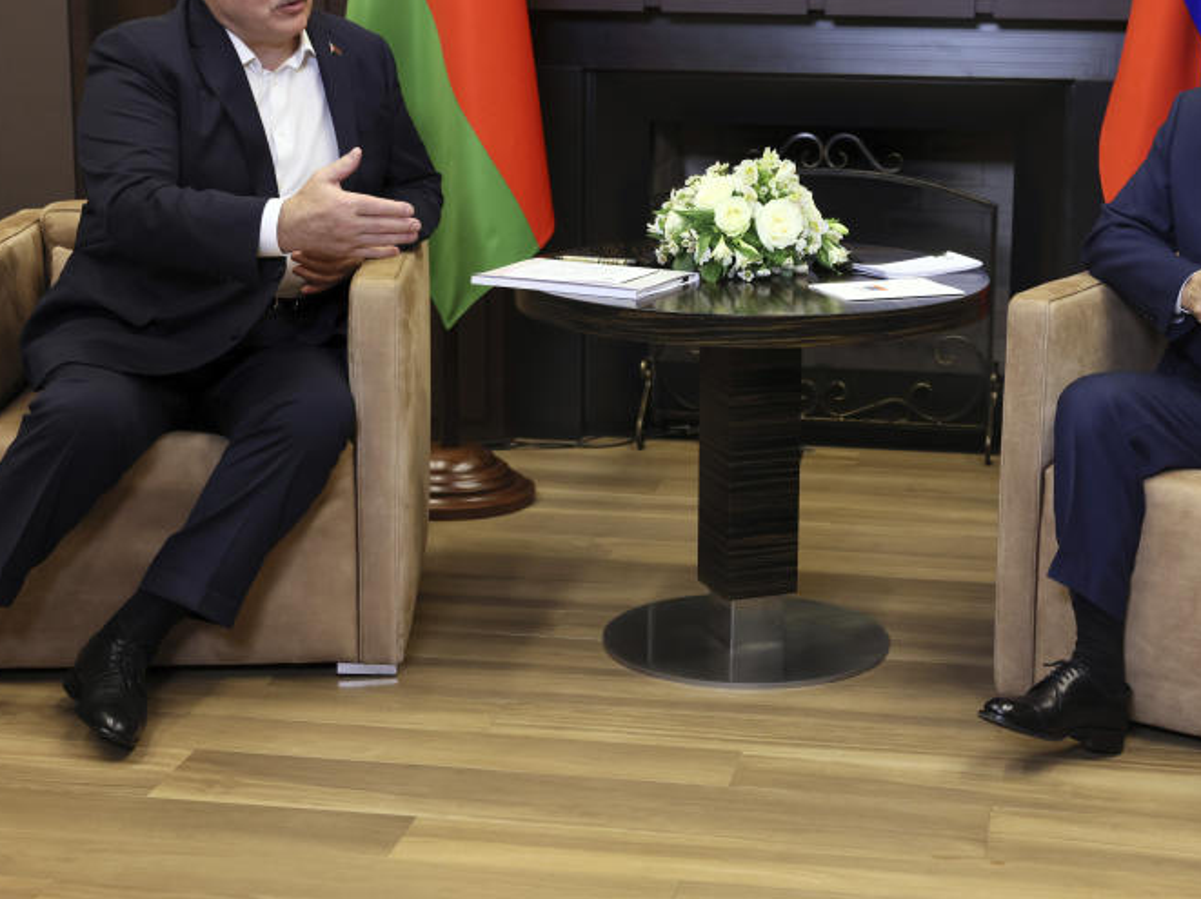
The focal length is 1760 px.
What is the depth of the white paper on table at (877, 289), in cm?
289.1
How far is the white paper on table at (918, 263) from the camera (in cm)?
316.4
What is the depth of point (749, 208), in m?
2.951
